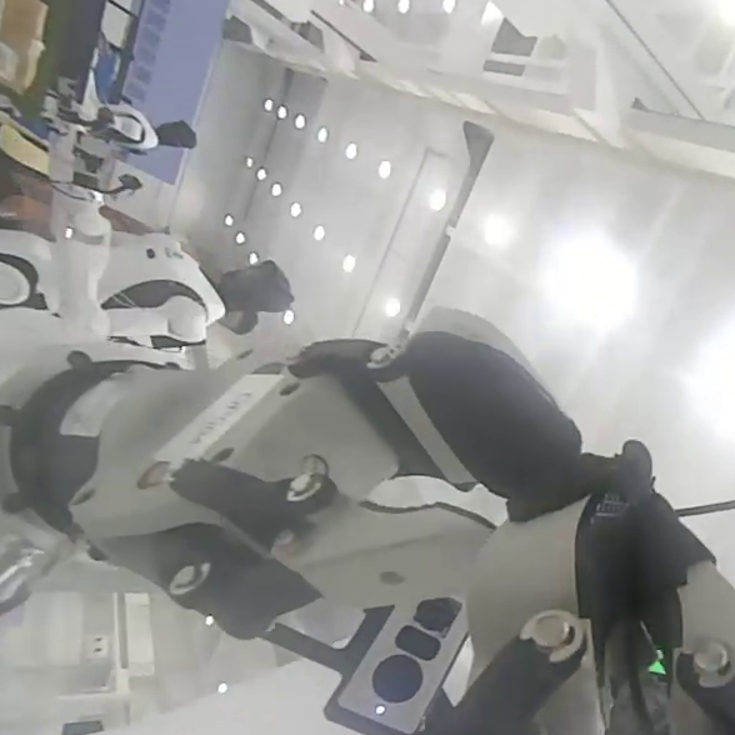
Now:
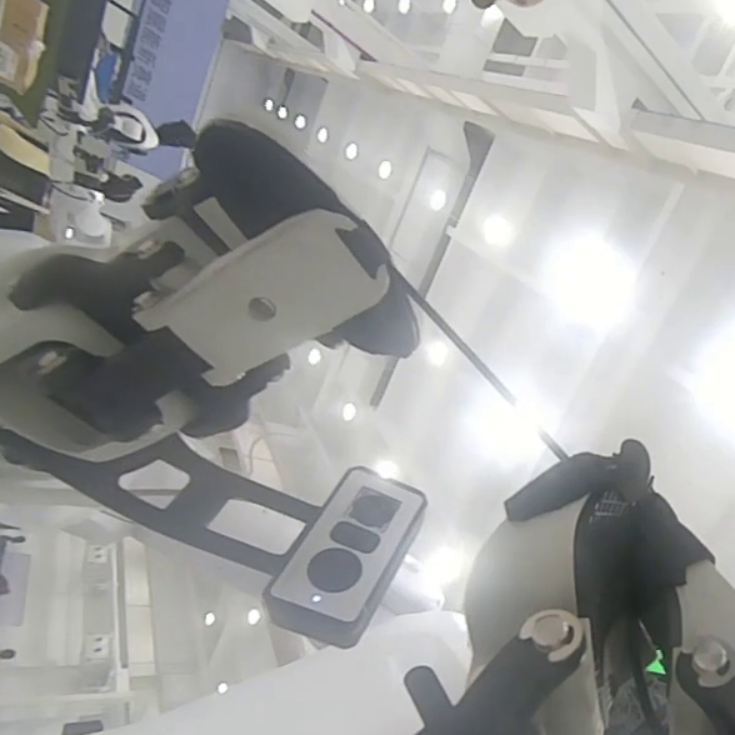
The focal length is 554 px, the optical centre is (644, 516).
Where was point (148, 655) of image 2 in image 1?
[147, 656]
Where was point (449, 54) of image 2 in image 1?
[448, 54]
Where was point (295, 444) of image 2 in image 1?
hidden
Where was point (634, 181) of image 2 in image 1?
[634, 181]
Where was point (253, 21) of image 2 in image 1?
[252, 21]
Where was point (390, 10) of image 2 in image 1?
[390, 10]
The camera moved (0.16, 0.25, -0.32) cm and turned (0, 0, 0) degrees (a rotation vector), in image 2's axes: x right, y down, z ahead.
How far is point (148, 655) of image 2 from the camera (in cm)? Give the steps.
In image 1: (147, 656)
Lens distortion: small
Without the rotation = (147, 656) rotated by (0, 0, 0) degrees = (147, 656)
Parallax in x = 147 − 148 = -1 px, too small to triangulate
Estimated depth ≈ 430.3 cm
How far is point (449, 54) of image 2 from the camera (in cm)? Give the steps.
In image 1: (448, 54)
Lens distortion: small
Without the rotation = (448, 54) rotated by (0, 0, 0) degrees = (448, 54)
Parallax in x = 448 − 449 = -1 px, too small to triangulate
Estimated depth ≈ 525.0 cm
